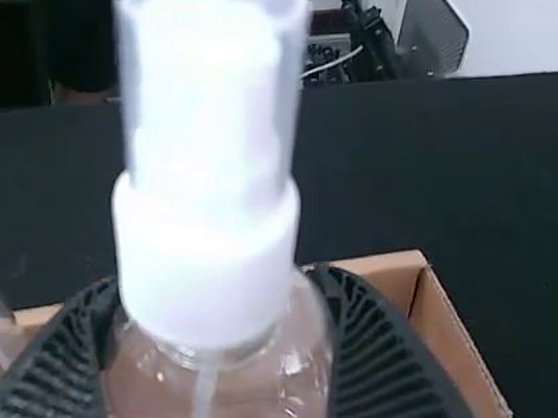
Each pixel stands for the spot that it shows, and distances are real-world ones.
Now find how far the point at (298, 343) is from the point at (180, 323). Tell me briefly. It's about 23 millimeters.
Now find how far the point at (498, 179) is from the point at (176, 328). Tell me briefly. It's about 211 millimeters.
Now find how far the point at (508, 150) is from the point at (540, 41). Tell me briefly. It's about 609 millimeters.
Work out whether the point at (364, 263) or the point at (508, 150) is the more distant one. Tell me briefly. The point at (508, 150) is deeper.
